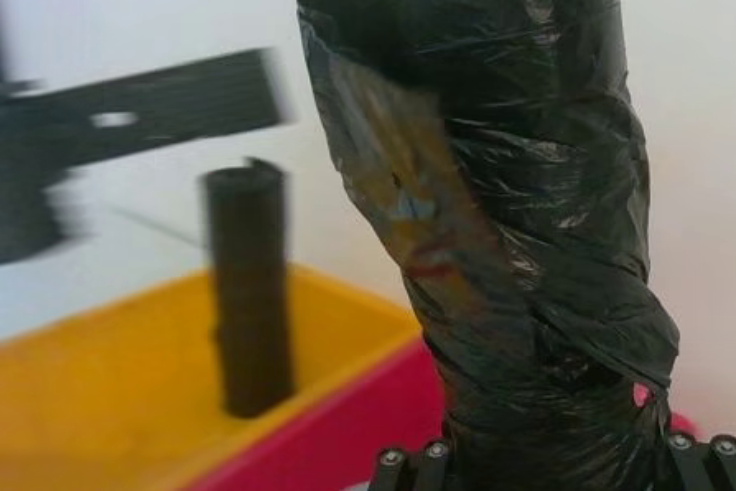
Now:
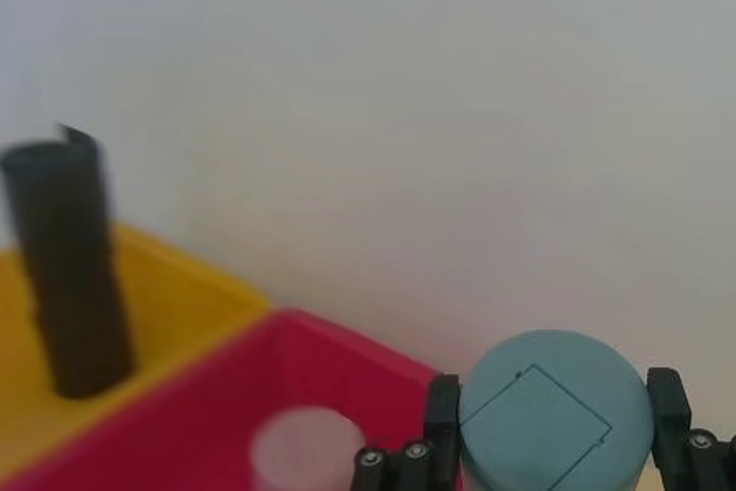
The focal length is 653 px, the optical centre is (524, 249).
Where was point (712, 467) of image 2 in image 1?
on the gripper
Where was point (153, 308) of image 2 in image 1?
[306, 336]
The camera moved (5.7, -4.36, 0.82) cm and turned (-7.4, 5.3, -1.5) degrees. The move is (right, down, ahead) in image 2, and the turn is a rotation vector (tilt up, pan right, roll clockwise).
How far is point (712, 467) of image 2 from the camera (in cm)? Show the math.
Match in image 1: it moves with the camera, so can't triangulate
Depth by eye ~ 13.8 cm
